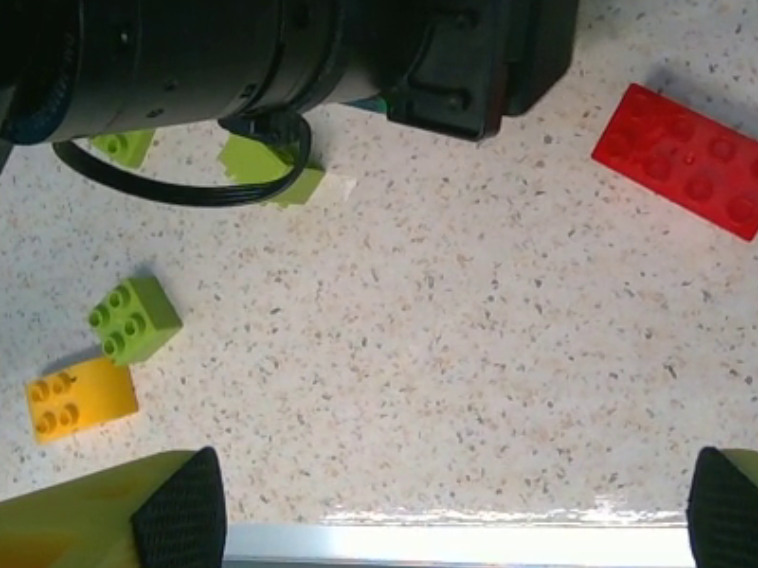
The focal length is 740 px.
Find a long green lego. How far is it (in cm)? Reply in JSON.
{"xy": [135, 320], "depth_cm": 34.5}
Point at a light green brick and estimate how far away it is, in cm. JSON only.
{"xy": [254, 163], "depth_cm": 31.5}
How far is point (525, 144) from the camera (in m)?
0.302
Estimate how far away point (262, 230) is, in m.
0.349
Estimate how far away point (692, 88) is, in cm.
27.8
